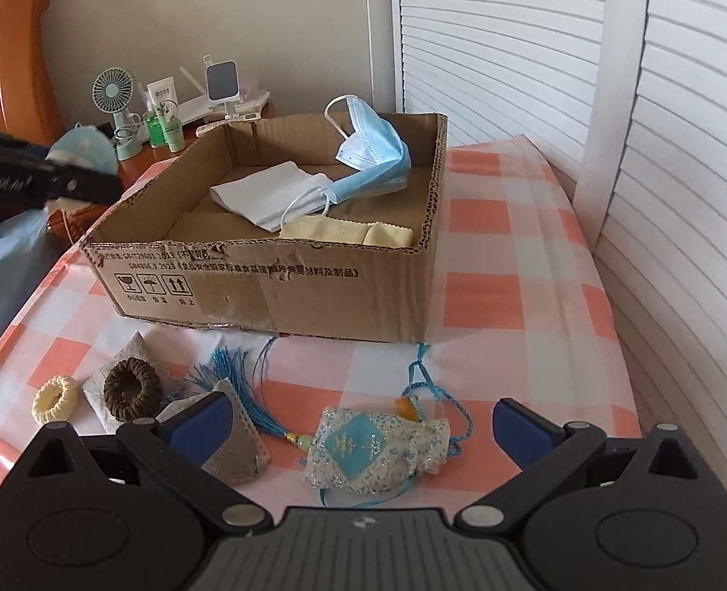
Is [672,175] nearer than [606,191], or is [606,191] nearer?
[672,175]

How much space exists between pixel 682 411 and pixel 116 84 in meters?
1.056

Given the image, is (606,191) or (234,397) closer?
(234,397)

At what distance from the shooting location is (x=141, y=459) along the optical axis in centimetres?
6.8

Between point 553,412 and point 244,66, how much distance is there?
1022 millimetres

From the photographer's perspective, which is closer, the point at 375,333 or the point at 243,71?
the point at 375,333

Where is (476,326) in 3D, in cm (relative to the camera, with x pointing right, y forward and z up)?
(7.5, 26.3, -2.0)

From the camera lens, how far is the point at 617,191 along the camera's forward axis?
31.7 centimetres

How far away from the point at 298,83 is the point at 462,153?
2.273 ft

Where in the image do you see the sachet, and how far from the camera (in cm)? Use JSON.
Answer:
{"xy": [373, 448], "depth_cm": 19.1}

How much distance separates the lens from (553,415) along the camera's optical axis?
0.678 ft

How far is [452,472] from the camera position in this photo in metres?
0.191

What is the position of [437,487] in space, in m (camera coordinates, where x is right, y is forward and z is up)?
(0.038, 0.186, -0.097)

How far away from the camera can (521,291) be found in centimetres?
28.2

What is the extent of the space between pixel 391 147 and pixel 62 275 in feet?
1.207

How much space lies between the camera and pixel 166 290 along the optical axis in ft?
0.856

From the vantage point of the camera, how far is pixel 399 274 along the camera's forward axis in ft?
0.702

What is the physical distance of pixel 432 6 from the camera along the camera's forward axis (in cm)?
64.3
